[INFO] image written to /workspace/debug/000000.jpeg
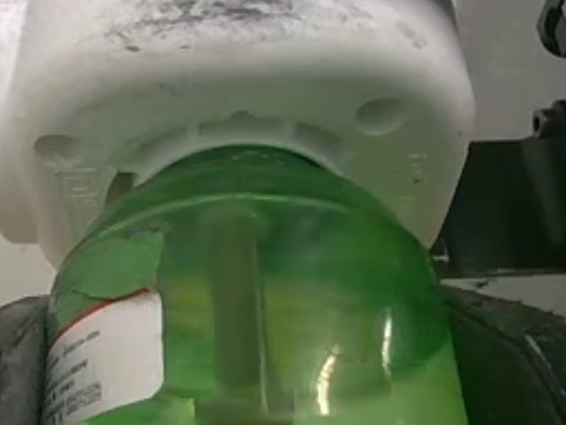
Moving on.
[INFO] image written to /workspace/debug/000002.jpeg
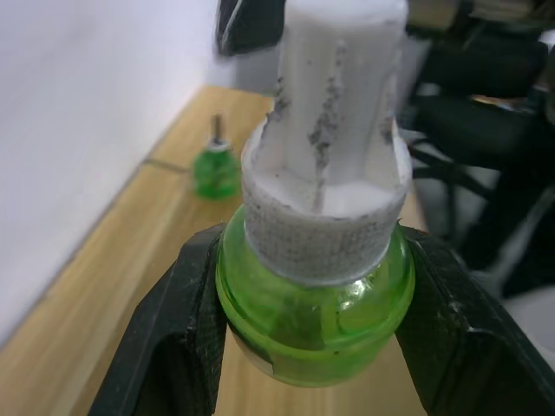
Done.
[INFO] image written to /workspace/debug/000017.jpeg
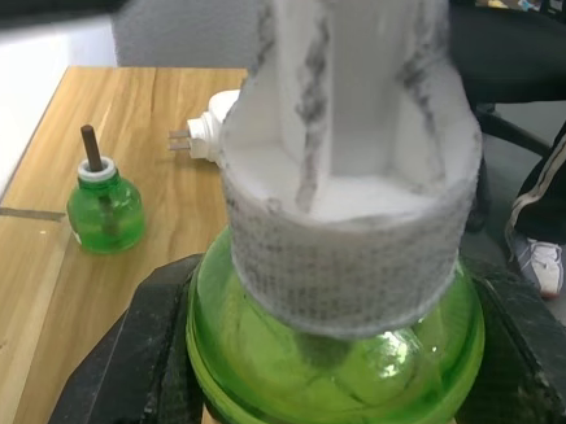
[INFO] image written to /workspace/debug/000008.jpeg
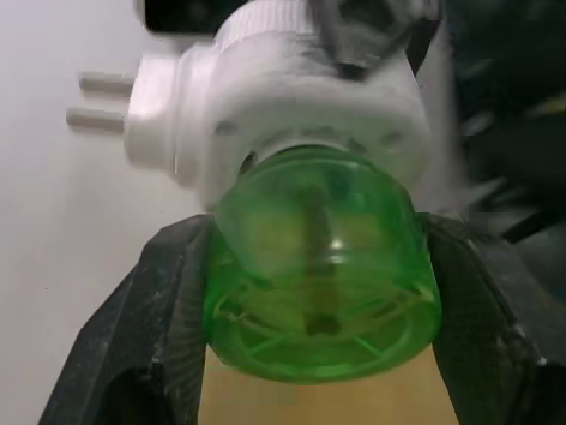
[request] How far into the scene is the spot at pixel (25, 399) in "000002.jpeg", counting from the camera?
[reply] 20.6 cm
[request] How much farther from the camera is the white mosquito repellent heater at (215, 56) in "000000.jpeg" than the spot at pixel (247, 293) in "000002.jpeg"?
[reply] 2.0 cm
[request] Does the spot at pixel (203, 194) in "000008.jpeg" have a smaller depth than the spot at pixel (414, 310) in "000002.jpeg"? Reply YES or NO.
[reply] NO
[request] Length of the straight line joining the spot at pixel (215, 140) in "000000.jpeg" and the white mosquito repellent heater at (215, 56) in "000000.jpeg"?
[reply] 1.0 cm
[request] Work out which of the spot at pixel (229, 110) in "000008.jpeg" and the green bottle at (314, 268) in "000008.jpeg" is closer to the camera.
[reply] the green bottle at (314, 268) in "000008.jpeg"
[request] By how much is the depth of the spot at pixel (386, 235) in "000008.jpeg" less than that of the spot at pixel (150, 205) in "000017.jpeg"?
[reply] 29.2 cm
